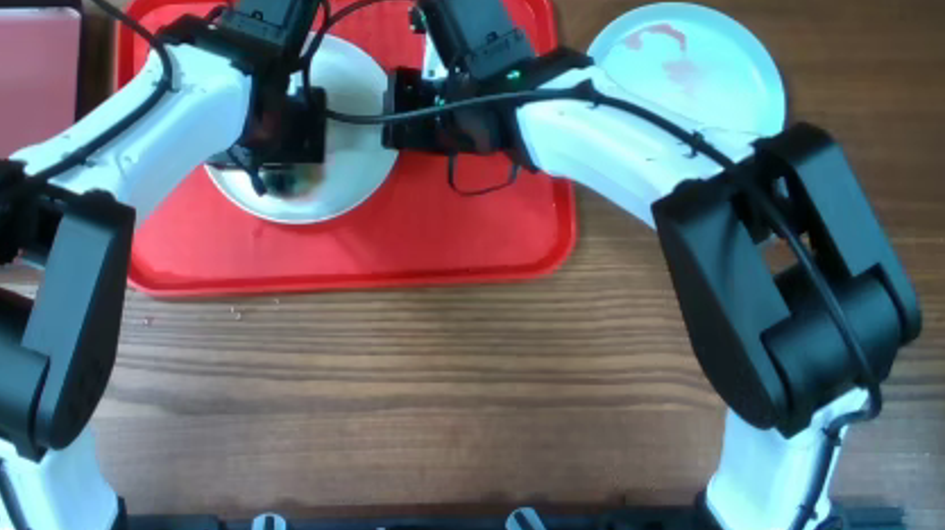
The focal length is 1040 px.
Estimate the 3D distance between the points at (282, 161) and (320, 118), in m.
0.047
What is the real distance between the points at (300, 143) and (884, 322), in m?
0.464
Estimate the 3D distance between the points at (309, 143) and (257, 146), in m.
0.057
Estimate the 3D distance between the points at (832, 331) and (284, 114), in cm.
42.6
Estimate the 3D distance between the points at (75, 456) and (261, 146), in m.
0.282
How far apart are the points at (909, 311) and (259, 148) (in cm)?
46.5
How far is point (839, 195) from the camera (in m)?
0.496
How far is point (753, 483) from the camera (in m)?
0.614
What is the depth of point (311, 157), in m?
0.830
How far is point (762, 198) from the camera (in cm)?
52.5
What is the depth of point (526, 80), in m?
0.685
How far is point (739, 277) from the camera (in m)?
0.486
